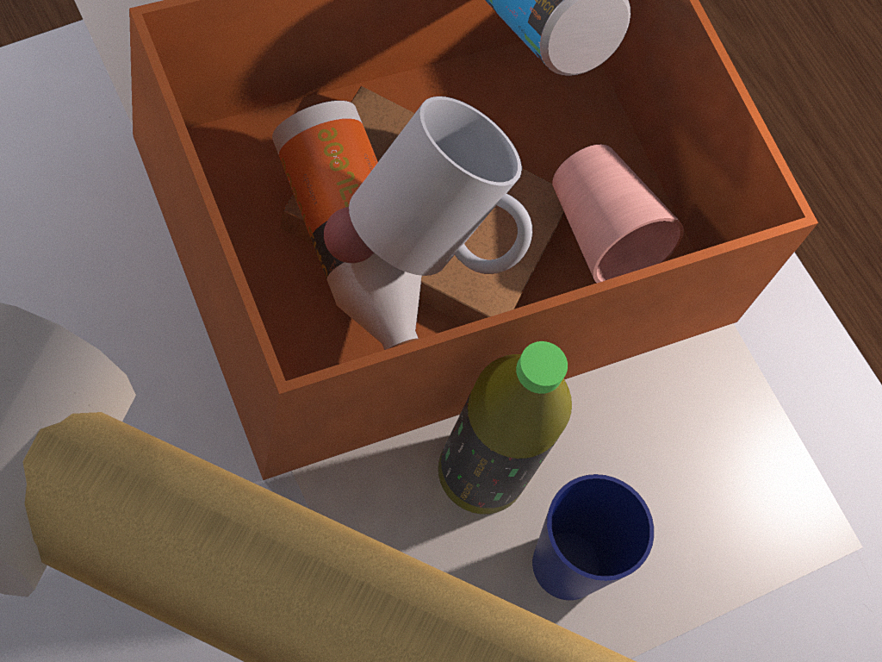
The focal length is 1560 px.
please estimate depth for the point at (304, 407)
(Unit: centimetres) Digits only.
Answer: 101.8
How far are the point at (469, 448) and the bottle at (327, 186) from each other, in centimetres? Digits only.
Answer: 22.3
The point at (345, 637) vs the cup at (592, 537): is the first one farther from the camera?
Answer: no
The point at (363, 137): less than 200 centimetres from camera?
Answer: yes
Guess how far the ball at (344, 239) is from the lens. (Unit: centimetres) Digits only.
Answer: 108.2
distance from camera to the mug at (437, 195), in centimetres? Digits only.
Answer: 103.0
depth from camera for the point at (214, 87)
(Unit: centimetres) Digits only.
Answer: 119.4
